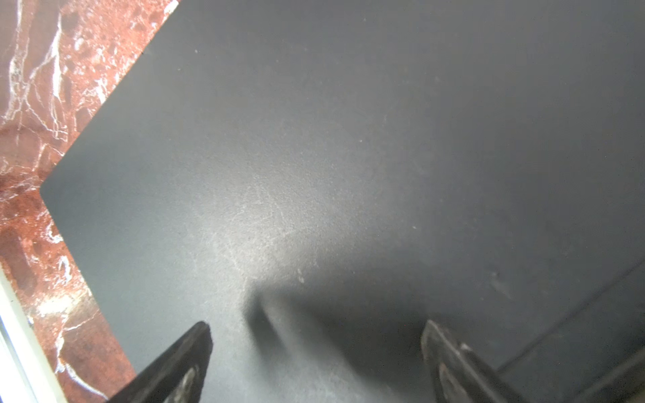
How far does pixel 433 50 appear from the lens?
0.098 m

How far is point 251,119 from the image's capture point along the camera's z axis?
0.118 metres

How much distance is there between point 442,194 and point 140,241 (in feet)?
0.528

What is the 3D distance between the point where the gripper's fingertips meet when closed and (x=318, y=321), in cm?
1.2

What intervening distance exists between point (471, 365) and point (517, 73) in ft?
0.334

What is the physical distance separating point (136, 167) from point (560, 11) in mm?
211

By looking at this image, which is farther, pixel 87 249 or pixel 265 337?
pixel 87 249

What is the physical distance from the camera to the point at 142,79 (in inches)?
5.36

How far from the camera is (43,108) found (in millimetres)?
158

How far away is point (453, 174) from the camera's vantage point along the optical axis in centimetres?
9.4

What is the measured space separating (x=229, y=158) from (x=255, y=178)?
1.8cm

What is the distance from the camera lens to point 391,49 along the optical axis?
10.2 centimetres

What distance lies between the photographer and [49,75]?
0.517 ft

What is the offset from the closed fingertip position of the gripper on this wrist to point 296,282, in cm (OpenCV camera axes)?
(-0.7, -1.5, 1.4)

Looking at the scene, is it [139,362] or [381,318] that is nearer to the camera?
[381,318]

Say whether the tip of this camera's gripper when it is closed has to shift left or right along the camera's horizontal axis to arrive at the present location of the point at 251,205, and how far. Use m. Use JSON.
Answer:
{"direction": "left", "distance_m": 0.031}

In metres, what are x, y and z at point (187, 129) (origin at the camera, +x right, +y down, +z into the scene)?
(-0.071, -0.039, 0.127)

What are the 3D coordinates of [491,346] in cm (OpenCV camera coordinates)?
(6.9, 5.2, 8.9)

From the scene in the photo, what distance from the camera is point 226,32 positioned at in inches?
4.87

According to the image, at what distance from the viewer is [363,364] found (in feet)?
0.328

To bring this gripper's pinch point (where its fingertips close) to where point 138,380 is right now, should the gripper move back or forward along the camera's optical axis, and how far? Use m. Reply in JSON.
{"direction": "back", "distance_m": 0.029}

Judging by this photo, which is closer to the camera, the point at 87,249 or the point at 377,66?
the point at 377,66

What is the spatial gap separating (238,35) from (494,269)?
0.159 meters

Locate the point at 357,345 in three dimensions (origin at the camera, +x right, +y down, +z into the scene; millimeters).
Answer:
(19, 59, 101)
